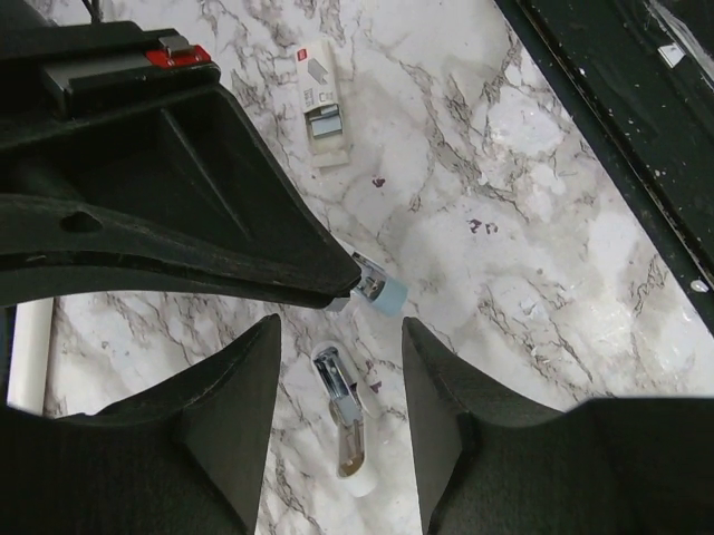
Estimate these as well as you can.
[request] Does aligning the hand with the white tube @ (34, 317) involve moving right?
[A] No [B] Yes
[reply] [A]
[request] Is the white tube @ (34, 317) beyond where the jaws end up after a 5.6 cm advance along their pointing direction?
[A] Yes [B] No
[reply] [A]
